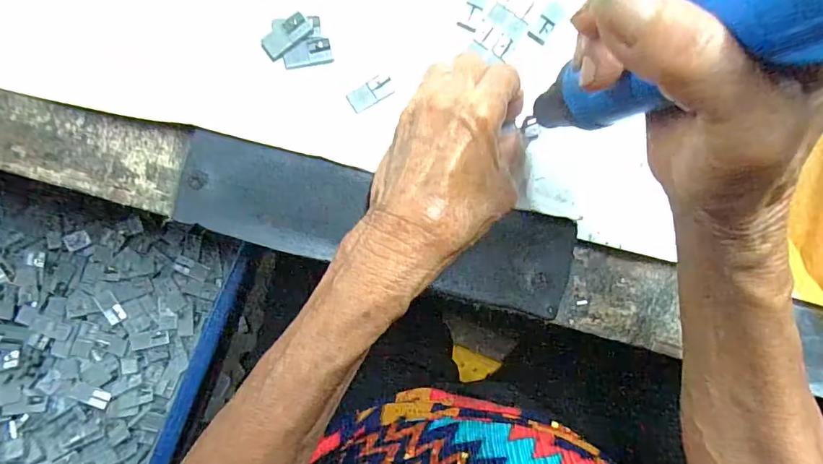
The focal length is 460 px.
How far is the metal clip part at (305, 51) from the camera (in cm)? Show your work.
Opposite edges: (282, 57), (331, 49)
Physical size ≈ 2.7 cm
Size in pixels = √((331 - 282)² + (57 - 49)²) = 50 px
Distance from the camera = focal length × physical size / size in pixels = 460 × 2.7 / 50 = 24.8 cm
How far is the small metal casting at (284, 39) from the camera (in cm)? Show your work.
Opposite edges: (265, 52), (309, 17)
Physical size ≈ 3.1 cm
Size in pixels = √((309 - 265)² + (52 - 17)²) = 56 px
Distance from the camera = focal length × physical size / size in pixels = 460 × 3.1 / 56 = 25.5 cm
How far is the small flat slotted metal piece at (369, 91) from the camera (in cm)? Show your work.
Opposite edges: (349, 104), (391, 78)
Physical size ≈ 2.8 cm
Size in pixels = √((391 - 349)² + (104 - 78)²) = 49 px
Distance from the camera = focal length × physical size / size in pixels = 460 × 2.8 / 49 = 26.3 cm
